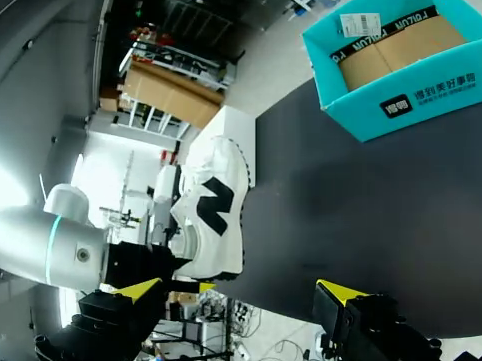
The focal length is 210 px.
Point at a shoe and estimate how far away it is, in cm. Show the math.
Location: (213, 183)
Endpoints: (174, 205), (241, 209)
Span in pixels = √((241 - 174)² + (209 - 205)²) = 67 px
Real span ≈ 12.4 cm
Distance = focal length · real span / span in pixels = 210 · 12.4 / 67 = 38.9 cm
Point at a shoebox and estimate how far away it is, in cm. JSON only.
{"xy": [395, 65], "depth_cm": 30.8}
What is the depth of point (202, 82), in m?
3.281
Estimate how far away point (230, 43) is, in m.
3.593
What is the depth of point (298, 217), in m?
0.549
